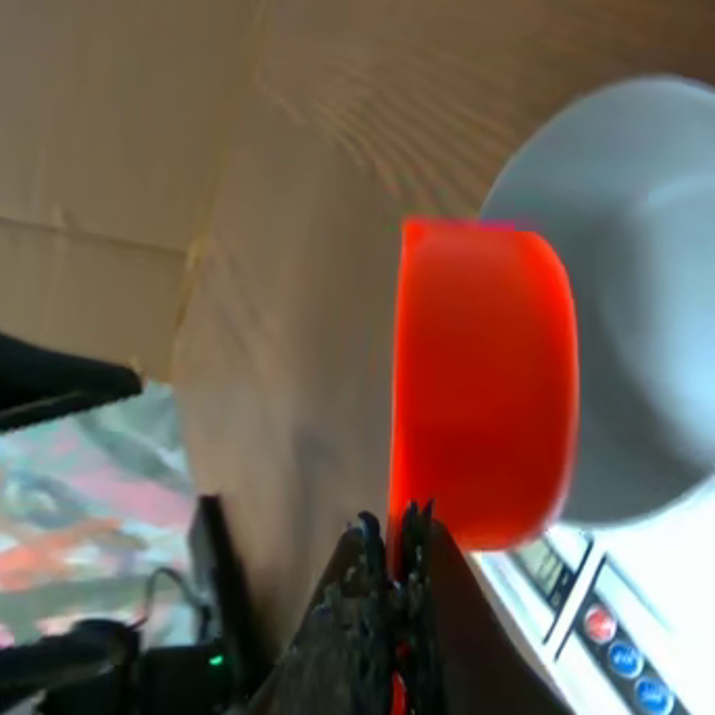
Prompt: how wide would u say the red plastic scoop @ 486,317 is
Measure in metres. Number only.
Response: 0.03

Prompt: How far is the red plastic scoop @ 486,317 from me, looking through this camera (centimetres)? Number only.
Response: 11

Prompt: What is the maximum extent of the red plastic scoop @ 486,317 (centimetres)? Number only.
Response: 6

